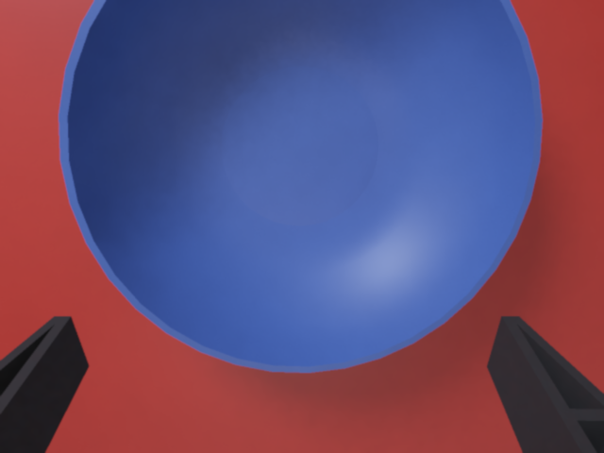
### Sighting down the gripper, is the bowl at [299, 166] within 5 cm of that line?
Yep.

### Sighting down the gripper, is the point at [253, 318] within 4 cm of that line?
Nope.

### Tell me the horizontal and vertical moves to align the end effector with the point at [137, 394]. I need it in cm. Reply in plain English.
Along its own axes, the gripper should go toward the point at [137, 394] by 9 cm left and 14 cm down.

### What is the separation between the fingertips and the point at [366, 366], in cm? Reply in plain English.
The distance from the fingertips to the point at [366, 366] is 18 cm.

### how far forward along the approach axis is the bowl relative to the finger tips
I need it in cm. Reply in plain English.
The remaining forward travel before the fingers are even with the bowl is 13 cm.

